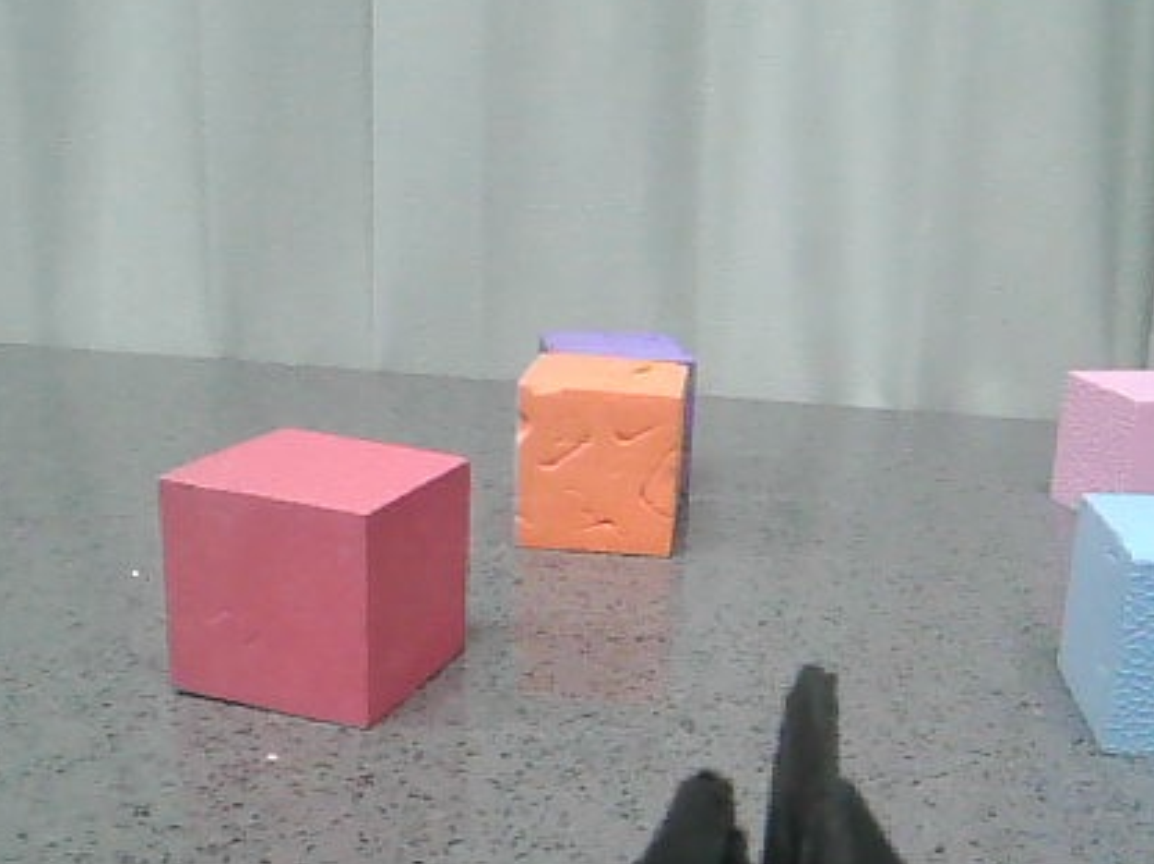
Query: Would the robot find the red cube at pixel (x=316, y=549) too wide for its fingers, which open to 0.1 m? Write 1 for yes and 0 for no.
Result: 0
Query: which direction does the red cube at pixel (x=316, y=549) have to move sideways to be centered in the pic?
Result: right
